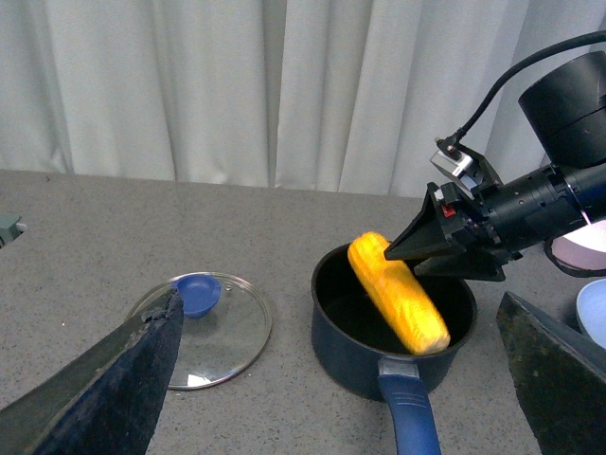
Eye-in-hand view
<question>Tell me the width of the corn at 390,283 in the real world. Give it in mm. A rough figure will do.</question>
<answer>46 mm</answer>
<question>How long is it, the corn at 390,283? Give it in mm. A rough figure will do.</question>
<answer>130 mm</answer>
<question>Next, the distance between the corn at 390,283 and the pot at 358,350. Give it in mm. A rough figure will do.</question>
<answer>68 mm</answer>
